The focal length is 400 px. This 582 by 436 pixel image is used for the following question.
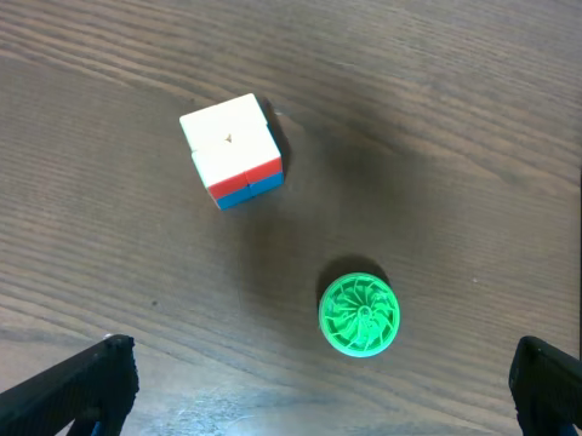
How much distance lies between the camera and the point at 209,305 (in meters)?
0.267

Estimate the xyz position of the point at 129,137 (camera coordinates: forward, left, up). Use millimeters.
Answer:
(298, 118, 59)

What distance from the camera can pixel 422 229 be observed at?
286 millimetres

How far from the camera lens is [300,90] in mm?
313

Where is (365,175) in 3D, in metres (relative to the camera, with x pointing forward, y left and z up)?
(0.296, -0.057, 0.033)

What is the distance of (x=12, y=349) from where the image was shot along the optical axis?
257 millimetres

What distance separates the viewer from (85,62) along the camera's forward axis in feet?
1.028

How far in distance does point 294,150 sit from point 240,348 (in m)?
0.146

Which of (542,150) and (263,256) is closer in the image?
(263,256)

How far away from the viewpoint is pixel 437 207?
0.953 ft

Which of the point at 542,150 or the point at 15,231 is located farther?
the point at 542,150

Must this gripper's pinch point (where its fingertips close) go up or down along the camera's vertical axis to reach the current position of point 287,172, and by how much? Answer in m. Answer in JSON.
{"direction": "up", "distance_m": 0.068}

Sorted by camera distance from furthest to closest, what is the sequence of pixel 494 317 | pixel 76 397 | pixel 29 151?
1. pixel 29 151
2. pixel 494 317
3. pixel 76 397

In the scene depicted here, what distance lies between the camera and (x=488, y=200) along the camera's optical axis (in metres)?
0.293

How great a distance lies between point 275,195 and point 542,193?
0.210 meters

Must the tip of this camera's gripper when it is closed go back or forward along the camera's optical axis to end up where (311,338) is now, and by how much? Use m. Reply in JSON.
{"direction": "forward", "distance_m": 0.168}

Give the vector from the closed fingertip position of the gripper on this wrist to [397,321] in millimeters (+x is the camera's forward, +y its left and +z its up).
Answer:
(149, -61, -31)

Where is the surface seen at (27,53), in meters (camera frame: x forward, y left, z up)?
(0.314, 0.201, 0.126)

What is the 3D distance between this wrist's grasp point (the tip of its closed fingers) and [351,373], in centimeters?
18.1

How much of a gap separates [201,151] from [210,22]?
0.150 metres

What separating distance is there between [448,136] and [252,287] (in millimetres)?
192

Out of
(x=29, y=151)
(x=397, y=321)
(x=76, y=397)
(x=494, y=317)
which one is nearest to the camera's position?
(x=76, y=397)

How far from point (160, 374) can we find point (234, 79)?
0.221 m

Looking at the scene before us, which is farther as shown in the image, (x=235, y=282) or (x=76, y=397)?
(x=235, y=282)

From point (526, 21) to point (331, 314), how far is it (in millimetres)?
319

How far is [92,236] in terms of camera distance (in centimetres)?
27.7

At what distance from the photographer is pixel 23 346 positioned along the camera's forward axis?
257mm
